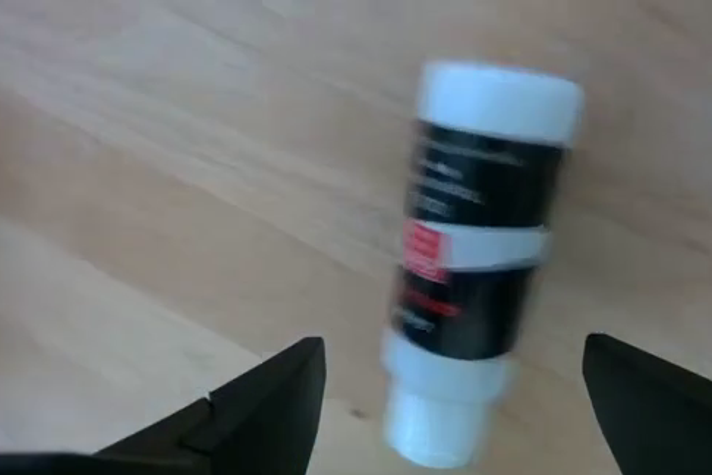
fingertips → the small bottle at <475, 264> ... 2 cm.
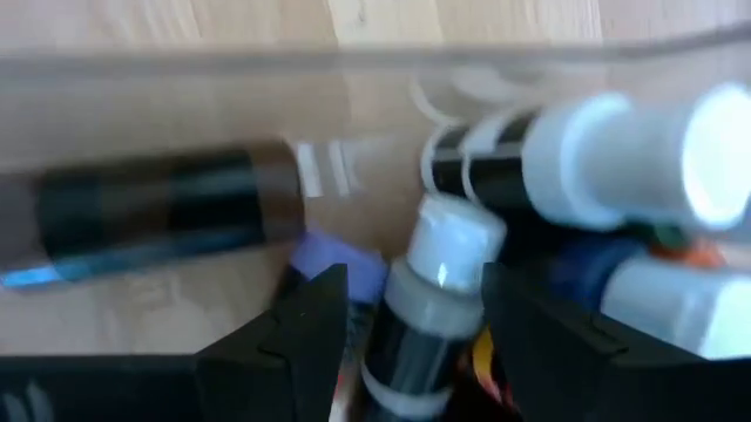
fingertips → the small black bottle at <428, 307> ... 1 cm.
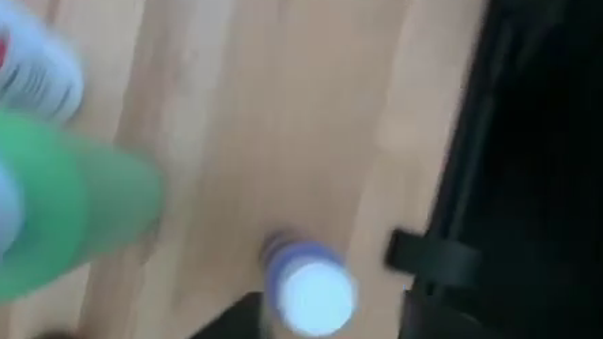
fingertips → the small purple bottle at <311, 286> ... 5 cm.
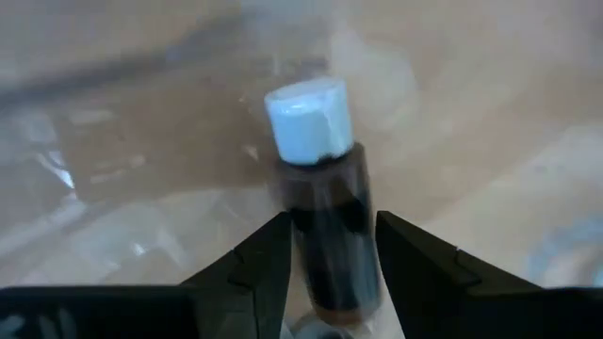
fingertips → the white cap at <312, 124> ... 4 cm.
